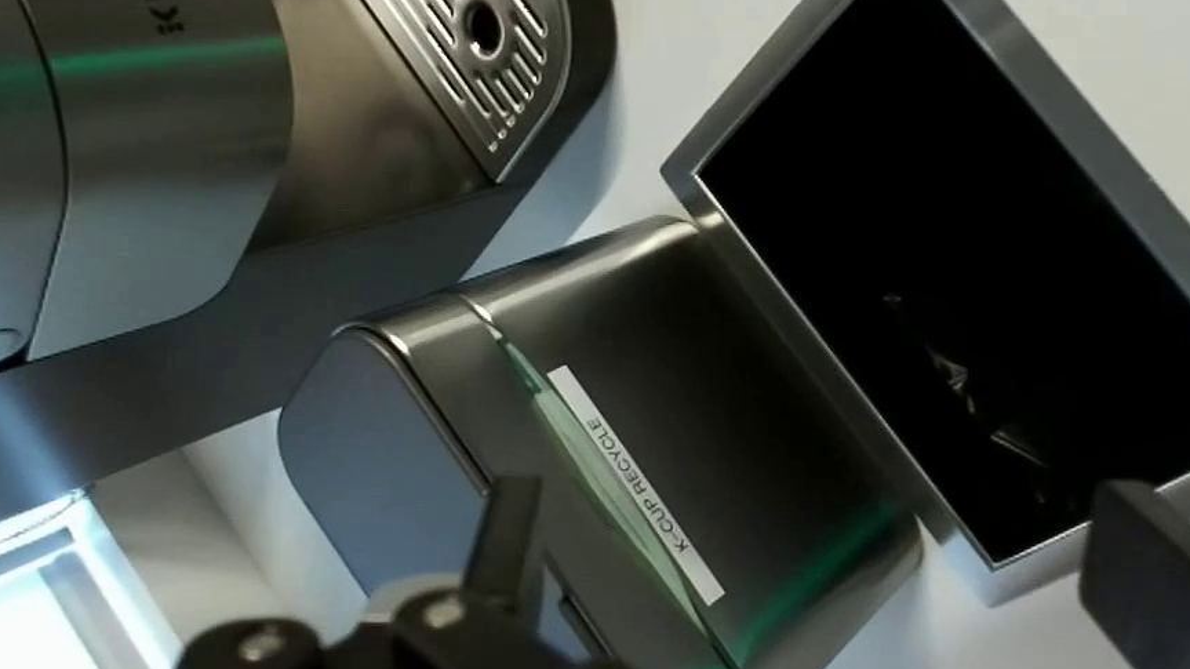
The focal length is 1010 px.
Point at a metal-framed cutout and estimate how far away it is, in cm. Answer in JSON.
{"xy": [1027, 330], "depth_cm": 45.6}
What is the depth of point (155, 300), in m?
0.451
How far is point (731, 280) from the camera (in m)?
0.546
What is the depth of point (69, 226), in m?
0.367
